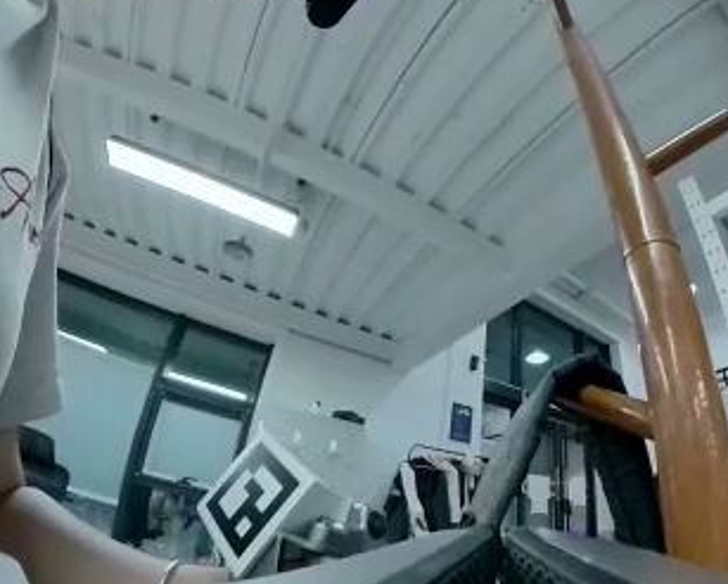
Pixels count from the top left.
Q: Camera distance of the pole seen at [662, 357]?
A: The pole seen at [662, 357] is at a depth of 110 millimeters.
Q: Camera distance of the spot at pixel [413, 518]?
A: The spot at pixel [413, 518] is at a depth of 2722 millimeters.
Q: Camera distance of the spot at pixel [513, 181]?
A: The spot at pixel [513, 181] is at a depth of 1943 millimeters.
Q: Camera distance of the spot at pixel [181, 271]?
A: The spot at pixel [181, 271] is at a depth of 3501 millimeters.
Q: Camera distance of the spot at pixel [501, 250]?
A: The spot at pixel [501, 250] is at a depth of 2335 millimeters.
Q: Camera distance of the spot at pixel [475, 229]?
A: The spot at pixel [475, 229] is at a depth of 2321 millimeters.
